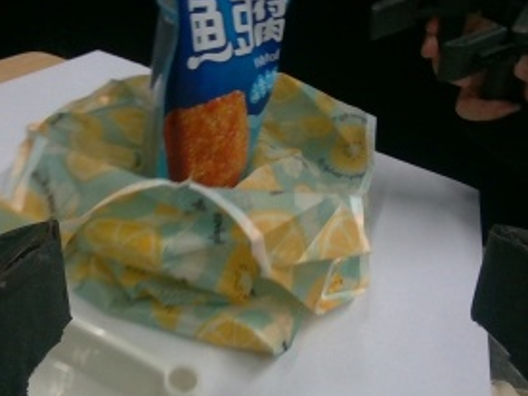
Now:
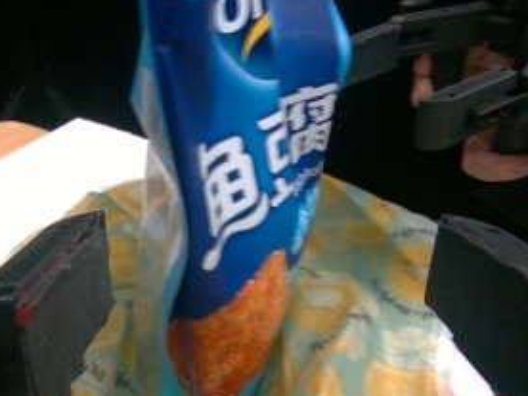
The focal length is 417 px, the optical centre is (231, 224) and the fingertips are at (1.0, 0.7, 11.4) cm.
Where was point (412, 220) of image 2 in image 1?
[347, 109]
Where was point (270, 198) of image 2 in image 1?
[234, 48]
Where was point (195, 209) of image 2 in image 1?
[185, 29]
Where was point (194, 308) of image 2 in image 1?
[181, 98]
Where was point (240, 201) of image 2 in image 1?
[213, 41]
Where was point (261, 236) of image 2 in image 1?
[227, 71]
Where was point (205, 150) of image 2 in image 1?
out of view
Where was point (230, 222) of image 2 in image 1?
[206, 52]
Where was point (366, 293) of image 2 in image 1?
[312, 166]
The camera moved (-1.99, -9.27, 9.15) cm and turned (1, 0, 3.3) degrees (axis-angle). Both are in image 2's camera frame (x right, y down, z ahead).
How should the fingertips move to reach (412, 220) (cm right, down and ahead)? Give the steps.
Same point in image 1: (347, 109)
Lens distortion: small
Corrected for the turn = (347, 109) rotated by (-1, 0, -3.3) degrees = (340, 110)
Parallax in y = 110 - 220 = -110 px
Pixels from centre = 110 - 224 = -114 px
Depth = (focal length * move down - pixels from centre * move ahead) / parallax = (417 * (-9.27) - (-114) * 9.15) / (-110) = (-3865.59 - (-1043.1)) / (-110) = -2822.49 / (-110) = 25.7 cm
Right of the camera = (x - centre x) * depth / focal length = (412 - 231) * 25.7 / 417 = 11.2 cm
Down from the camera = (y - centre y) * depth / focal length = (220 - 224) * 25.7 / 417 = -0.2 cm
Offset = (right, down, depth) - fingertips = (11.2, -0.2, 25.7) - (1.0, 0.7, 11.4) = (10.2, -0.9, 14.3) cm
Between the fingers? no
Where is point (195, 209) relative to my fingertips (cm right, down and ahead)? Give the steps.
Same point in image 1: (185, 29)
Lens distortion: small
Corrected for the turn = (185, 29) rotated by (-1, 0, -3.3) degrees = (175, 41)
Parallax in y = 41 - 209 = -168 px
Pixels from centre = 41 - 224 = -183 px
Depth = (focal length * move down - pixels from centre * move ahead) / parallax = (417 * (-9.27) - (-183) * 9.15) / (-168) = (-3865.59 - (-1674.45)) / (-168) = -2191.14 / (-168) = 13.0 cm
Right of the camera = (x - centre x) * depth / focal length = (195 - 231) * 13.0 / 417 = -1.1 cm
Down from the camera = (y - centre y) * depth / focal length = (209 - 224) * 13.0 / 417 = -0.5 cm
Offset = (right, down, depth) - fingertips = (-1.1, -0.5, 13.0) - (1.0, 0.7, 11.4) = (-2.1, -1.2, 1.6) cm
Between the fingers? no
